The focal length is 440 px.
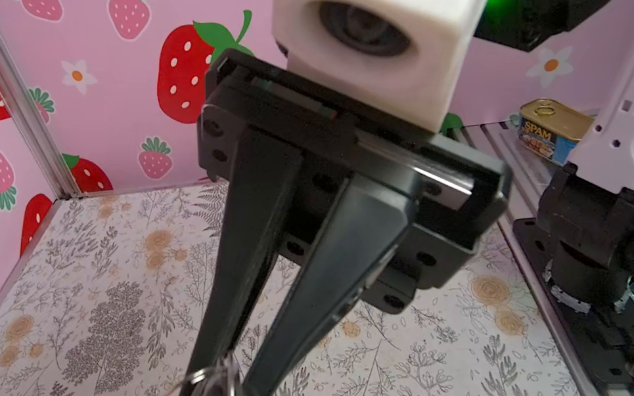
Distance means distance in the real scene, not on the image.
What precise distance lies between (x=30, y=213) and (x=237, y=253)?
782mm

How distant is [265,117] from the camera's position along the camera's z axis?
138 millimetres

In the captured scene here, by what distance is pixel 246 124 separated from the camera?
0.452 ft

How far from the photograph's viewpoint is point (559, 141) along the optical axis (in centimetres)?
68.4

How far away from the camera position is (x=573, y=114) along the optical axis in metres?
0.705

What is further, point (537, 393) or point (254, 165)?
point (537, 393)

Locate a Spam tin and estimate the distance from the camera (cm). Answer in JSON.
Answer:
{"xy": [546, 132], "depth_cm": 69.7}

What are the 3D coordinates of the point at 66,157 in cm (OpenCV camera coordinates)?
(-49.5, -7.2, 78.7)

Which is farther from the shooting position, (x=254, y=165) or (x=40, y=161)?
(x=40, y=161)

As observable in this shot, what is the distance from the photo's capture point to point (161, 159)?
0.796 m

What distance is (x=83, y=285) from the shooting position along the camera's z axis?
0.614 metres

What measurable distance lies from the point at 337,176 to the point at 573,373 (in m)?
0.450

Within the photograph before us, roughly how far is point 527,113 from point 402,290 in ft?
2.056

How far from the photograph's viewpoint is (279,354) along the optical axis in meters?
0.120

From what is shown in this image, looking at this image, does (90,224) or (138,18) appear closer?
(138,18)

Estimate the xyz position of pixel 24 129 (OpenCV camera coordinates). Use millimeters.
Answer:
(-533, -115, 711)

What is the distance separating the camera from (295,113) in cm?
14.1

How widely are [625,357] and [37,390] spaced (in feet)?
2.055
